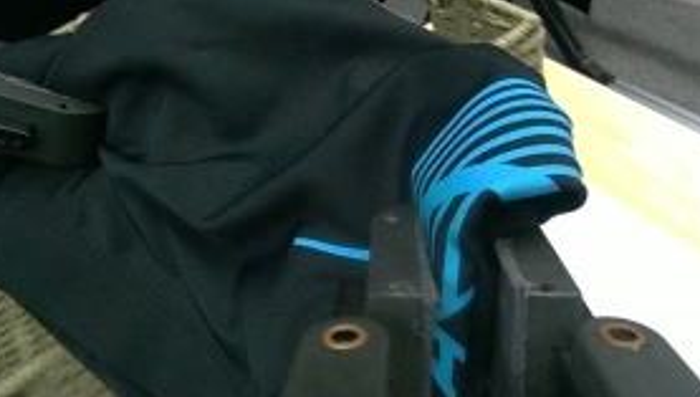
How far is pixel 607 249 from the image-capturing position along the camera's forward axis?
0.312 meters

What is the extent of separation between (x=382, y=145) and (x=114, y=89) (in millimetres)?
94

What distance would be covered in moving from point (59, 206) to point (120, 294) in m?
0.036

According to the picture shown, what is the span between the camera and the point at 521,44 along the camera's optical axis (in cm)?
27.8

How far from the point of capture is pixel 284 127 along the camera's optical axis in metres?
0.170

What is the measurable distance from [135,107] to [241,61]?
0.129 feet

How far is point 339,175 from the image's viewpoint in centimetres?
15.4

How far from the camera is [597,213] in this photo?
13.01 inches

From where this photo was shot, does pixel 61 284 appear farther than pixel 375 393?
Yes

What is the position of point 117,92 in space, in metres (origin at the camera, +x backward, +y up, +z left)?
(-0.185, 0.034, 0.074)

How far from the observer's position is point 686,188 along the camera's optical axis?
345mm

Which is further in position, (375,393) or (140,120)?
(140,120)

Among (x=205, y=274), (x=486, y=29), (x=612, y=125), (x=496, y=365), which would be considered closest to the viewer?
(x=496, y=365)

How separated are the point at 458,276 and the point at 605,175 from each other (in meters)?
0.326

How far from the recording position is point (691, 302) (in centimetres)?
27.7

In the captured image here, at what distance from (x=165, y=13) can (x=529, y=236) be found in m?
0.148

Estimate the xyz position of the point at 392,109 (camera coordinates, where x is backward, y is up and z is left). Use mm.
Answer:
(-146, 23, -12)

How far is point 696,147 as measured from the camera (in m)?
0.364

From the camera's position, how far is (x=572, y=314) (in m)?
0.073

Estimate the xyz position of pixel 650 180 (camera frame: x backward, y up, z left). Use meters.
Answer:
(-0.356, 0.012, -0.204)

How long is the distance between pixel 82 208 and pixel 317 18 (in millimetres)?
94

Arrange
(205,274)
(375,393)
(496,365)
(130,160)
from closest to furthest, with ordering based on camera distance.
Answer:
(375,393) → (496,365) → (205,274) → (130,160)

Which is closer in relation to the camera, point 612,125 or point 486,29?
point 486,29
